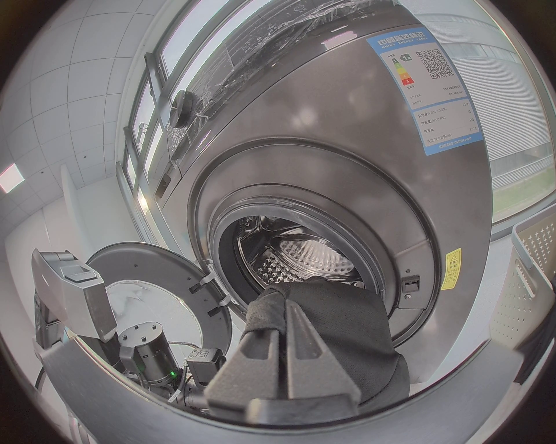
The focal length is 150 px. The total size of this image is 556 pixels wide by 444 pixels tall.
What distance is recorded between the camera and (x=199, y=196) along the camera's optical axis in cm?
24.6

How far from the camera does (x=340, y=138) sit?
0.369 ft

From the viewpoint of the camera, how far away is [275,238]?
0.606m

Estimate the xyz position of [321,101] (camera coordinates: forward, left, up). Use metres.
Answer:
(0.104, -0.036, 0.102)

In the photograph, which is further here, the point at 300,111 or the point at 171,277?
the point at 171,277

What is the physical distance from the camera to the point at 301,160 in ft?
0.465

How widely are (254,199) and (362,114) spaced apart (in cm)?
14.8

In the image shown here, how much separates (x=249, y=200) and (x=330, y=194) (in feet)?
0.334

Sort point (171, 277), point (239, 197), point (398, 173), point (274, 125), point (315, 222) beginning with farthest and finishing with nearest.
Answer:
point (171, 277) > point (239, 197) > point (315, 222) > point (274, 125) > point (398, 173)

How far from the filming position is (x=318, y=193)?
0.153 metres

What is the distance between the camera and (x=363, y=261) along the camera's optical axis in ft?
0.499

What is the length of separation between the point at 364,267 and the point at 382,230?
4.8 cm

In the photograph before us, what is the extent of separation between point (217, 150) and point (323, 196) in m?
0.144

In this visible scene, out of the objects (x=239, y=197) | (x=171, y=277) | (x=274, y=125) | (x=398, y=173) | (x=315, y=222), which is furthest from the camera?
(x=171, y=277)

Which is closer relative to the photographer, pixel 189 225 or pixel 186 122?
pixel 186 122

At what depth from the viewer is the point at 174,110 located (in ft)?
0.554

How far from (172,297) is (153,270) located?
78mm

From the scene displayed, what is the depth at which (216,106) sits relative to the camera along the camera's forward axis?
14.5 centimetres

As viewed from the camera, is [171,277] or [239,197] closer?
[239,197]

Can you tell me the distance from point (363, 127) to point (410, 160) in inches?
1.84

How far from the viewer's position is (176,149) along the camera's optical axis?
20.7 cm

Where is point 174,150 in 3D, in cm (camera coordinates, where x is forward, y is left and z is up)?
(21.0, 17.7, 12.1)

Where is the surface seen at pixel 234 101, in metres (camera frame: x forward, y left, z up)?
(0.135, 0.048, 0.134)
